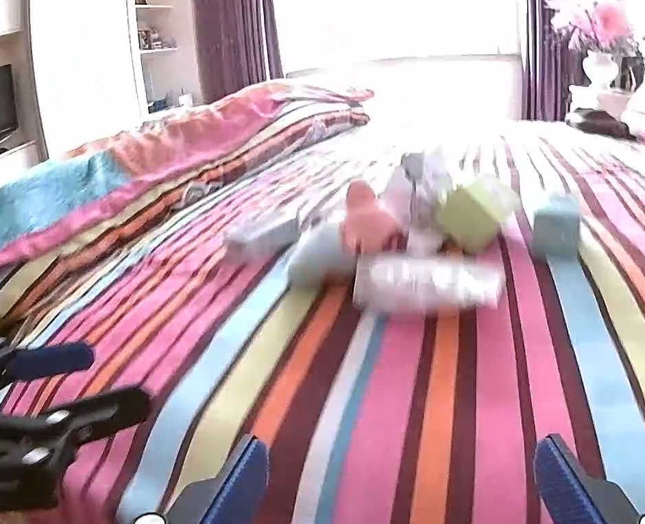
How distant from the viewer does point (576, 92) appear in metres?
1.766

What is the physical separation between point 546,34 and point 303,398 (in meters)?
2.765

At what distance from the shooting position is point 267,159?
97.5 centimetres

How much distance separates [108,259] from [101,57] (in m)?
2.155

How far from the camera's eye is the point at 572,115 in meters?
1.236

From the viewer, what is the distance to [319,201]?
63.3cm

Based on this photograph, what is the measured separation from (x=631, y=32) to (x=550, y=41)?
748 millimetres

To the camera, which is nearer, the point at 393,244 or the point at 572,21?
the point at 393,244

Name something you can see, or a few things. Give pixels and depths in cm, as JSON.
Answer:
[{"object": "green box", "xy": [474, 214], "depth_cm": 37.2}, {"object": "rumpled striped blanket", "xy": [154, 169], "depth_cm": 76.1}, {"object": "striped bed", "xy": [430, 430], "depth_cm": 20.5}, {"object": "light blue box", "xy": [556, 231], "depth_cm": 34.2}]

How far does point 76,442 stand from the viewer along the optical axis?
0.417ft

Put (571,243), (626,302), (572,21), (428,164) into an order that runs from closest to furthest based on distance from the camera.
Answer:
(626,302), (571,243), (428,164), (572,21)

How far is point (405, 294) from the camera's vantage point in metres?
0.298

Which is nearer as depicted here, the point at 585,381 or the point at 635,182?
the point at 585,381

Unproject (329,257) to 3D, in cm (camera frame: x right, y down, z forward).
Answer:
(0.6, -0.4, 34.7)

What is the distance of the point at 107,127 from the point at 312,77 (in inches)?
58.51

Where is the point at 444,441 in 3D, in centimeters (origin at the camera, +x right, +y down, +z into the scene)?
(6.1, 9.2, 19.6)

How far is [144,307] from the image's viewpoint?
416 mm

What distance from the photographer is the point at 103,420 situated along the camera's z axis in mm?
139
